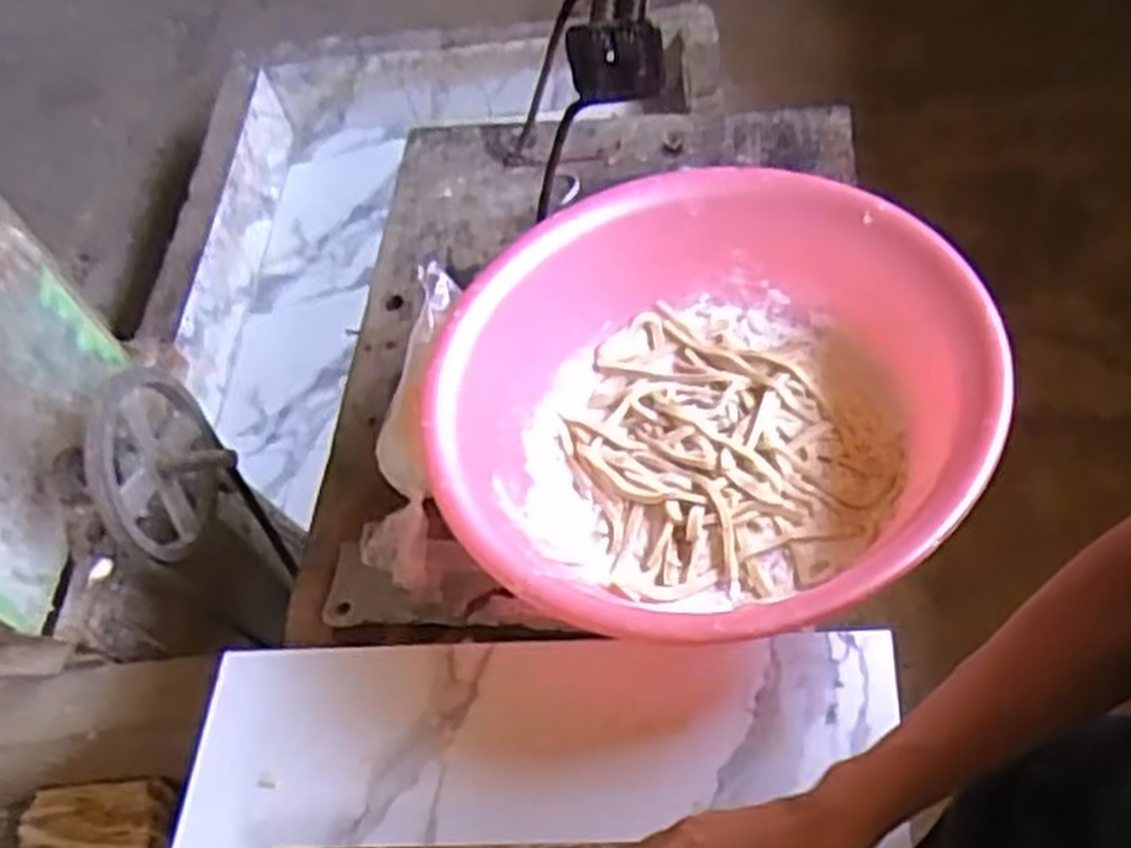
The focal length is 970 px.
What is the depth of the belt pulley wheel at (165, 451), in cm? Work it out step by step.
Endpoints: (155, 369), (156, 561)
Real size ≈ 20.4 cm
Size in the image = √((156 − 155)² + (561 − 369)²) = 192 px
Distance from the camera = focal length × real size ÷ size in the image = 970 × 20.4 ÷ 192 = 103.1 cm
